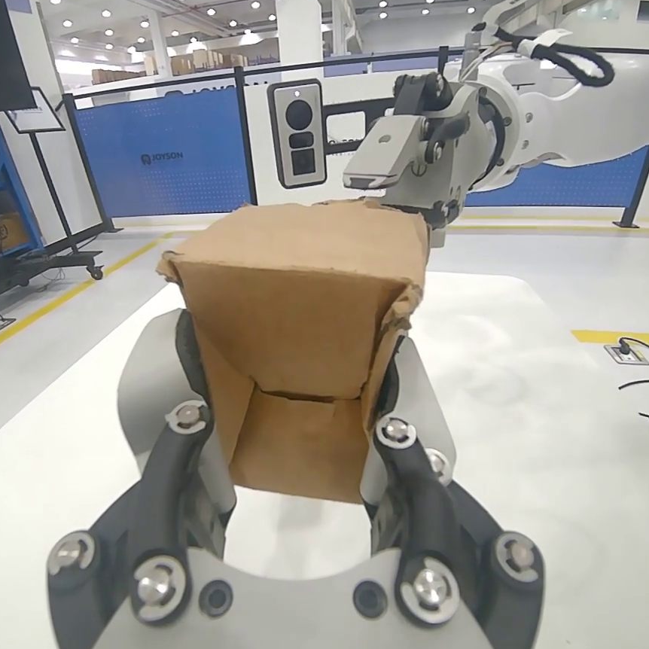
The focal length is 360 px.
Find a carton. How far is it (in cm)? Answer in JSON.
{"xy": [299, 281], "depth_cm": 10.0}
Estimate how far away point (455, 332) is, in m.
0.45
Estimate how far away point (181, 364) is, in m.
0.10
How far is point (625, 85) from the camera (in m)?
0.23
